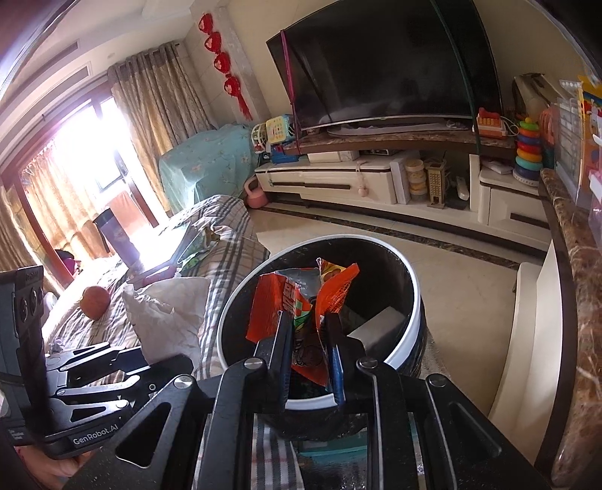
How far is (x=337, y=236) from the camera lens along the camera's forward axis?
10.73 inches

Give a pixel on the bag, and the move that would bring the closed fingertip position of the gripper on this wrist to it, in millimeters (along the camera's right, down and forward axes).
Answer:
[169,313], offset (-92, -1, 3)

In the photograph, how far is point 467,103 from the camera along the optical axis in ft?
1.976

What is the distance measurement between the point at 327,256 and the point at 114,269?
30.25 inches

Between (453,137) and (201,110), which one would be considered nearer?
(453,137)

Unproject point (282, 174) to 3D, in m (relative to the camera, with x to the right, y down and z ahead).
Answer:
(-0.158, -0.568, 1.487)

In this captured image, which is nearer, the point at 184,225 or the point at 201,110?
the point at 184,225

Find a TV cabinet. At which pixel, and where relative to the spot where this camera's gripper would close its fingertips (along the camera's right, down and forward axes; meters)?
(376,176), offset (0.327, -0.417, 0.865)

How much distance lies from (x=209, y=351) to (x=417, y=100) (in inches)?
44.90

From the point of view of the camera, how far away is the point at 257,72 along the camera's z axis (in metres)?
1.414

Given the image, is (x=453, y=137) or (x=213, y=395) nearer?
(x=213, y=395)

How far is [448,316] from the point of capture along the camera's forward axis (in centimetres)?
63.5

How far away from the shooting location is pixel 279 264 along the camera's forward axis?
0.947ft

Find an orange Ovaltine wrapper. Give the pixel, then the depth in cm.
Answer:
[297,297], 11.9 cm

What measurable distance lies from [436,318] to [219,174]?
1.687m

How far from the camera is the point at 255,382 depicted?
0.070m

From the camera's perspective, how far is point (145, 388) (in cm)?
10.1

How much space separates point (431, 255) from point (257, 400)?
0.957 meters

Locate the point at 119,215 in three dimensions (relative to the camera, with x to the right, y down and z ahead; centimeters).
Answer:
(-290.0, -67.8, 269.8)

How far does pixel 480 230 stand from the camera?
748 millimetres

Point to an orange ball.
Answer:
(96,301)
